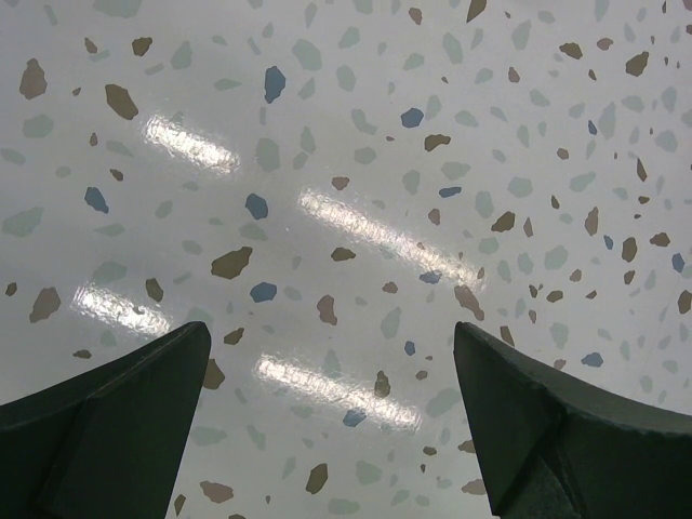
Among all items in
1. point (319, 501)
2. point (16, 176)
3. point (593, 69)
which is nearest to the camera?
point (16, 176)

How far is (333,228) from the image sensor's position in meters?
0.262

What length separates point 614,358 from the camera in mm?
319

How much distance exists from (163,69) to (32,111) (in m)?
0.071

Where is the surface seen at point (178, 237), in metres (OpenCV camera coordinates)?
(-0.100, -0.015, 0.241)

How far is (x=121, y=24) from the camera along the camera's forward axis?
9.01 inches

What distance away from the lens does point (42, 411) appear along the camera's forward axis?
75 millimetres

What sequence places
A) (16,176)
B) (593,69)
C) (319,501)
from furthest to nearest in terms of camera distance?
(593,69) → (319,501) → (16,176)

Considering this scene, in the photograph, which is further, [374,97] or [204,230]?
[374,97]

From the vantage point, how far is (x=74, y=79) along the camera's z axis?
225 millimetres

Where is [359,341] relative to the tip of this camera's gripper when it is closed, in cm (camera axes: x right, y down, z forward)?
(1.2, 2.6, 12.2)

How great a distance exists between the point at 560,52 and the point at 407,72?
0.389 ft

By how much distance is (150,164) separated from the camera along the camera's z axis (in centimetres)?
23.6

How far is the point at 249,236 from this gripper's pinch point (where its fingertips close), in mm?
122

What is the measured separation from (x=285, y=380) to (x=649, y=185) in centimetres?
30.5

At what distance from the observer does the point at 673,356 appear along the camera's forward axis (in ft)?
1.093

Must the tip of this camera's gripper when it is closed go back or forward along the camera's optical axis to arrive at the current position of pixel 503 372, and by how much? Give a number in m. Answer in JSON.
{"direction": "back", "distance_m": 0.046}

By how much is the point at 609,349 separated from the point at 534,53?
22.4cm

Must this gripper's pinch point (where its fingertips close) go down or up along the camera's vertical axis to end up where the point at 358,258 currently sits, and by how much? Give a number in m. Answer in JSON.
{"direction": "up", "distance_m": 0.027}

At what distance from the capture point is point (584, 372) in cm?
31.3

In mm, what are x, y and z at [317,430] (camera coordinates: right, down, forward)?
(-23, 106, 266)

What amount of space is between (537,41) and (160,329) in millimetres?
311

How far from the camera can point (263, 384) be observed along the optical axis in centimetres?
25.6

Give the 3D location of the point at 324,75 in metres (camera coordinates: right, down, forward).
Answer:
(-0.017, -0.115, 0.256)

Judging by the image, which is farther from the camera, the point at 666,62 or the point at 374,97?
the point at 666,62

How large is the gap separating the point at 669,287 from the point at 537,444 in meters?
0.325

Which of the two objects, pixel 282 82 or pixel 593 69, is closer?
pixel 282 82
